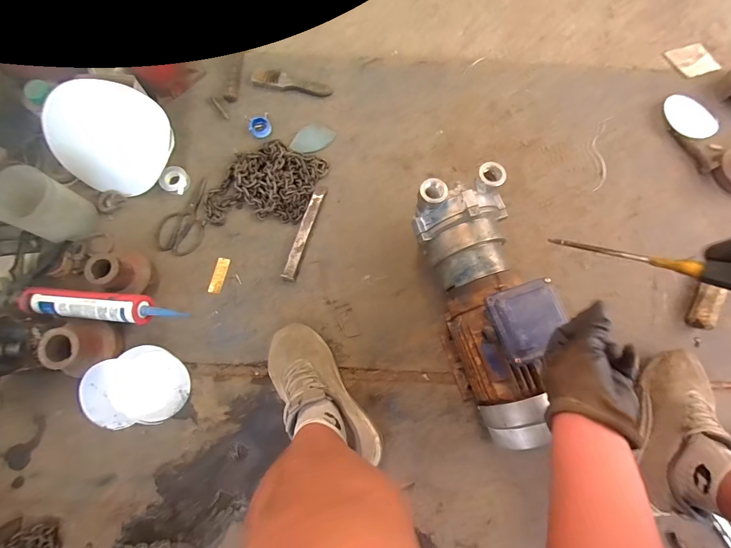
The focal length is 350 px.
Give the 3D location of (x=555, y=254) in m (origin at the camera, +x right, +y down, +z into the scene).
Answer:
(0.415, -0.042, 0.776)

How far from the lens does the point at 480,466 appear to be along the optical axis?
2.182 ft

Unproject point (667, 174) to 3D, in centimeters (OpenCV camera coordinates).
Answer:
(72.6, -23.8, 85.2)

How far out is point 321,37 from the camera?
3.115 feet

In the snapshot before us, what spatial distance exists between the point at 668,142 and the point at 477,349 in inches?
30.35

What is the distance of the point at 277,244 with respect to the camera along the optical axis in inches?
30.63

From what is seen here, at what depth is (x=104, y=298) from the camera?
2.159 ft

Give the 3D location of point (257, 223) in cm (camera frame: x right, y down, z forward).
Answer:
(-23.9, -11.1, 78.5)

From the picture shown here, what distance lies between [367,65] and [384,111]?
164 millimetres

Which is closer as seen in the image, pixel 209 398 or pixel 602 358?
pixel 602 358

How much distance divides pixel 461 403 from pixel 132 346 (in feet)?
2.186

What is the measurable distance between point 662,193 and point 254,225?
95.1cm

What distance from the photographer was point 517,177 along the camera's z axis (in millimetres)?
820

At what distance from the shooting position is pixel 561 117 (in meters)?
0.877

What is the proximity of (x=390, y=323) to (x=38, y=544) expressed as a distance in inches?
29.19

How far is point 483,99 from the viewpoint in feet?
2.887

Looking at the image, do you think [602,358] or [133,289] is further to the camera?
[133,289]

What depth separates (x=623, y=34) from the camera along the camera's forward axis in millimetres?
964

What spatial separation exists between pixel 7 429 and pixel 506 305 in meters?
0.917

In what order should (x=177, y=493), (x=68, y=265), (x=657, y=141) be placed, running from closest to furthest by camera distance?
(x=177, y=493), (x=68, y=265), (x=657, y=141)

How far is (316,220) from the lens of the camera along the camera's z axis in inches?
31.13

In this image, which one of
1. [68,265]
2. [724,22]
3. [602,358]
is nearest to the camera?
[602,358]

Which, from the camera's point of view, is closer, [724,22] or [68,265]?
[68,265]
